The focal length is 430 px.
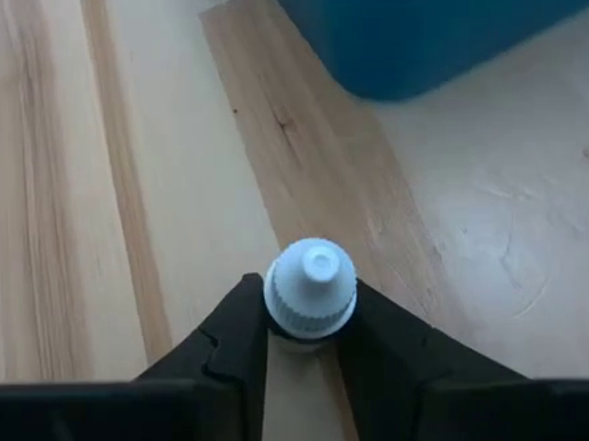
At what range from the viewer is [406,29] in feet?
0.338

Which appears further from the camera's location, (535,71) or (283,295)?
(535,71)

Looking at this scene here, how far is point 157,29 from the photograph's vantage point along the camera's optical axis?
0.154 metres

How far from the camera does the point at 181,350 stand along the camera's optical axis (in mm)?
67

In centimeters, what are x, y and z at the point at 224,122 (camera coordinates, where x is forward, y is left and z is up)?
(13.7, 2.3, 3.1)

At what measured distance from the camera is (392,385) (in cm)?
7.1

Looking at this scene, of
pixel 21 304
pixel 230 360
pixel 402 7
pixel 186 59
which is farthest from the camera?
pixel 186 59

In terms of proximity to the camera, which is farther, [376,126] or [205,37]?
[205,37]

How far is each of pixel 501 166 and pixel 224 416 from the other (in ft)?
0.337

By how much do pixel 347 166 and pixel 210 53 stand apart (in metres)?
0.065

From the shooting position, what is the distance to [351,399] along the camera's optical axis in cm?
9.1

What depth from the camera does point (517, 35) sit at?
127 mm

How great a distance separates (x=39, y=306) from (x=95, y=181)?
4.2 cm

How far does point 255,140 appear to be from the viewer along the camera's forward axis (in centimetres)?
13.3

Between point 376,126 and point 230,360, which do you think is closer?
point 230,360

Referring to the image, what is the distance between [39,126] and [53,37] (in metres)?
0.041

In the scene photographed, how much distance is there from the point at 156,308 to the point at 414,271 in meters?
0.071

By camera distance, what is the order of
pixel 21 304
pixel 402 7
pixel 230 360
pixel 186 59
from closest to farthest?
pixel 230 360
pixel 402 7
pixel 21 304
pixel 186 59

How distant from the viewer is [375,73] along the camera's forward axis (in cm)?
12.0

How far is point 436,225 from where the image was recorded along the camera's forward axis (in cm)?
11.7

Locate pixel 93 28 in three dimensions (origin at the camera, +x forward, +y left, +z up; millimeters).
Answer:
(159, 77, 74)

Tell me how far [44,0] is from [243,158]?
11.9 centimetres

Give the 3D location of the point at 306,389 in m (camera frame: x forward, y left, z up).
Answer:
(0.107, -0.003, -0.042)
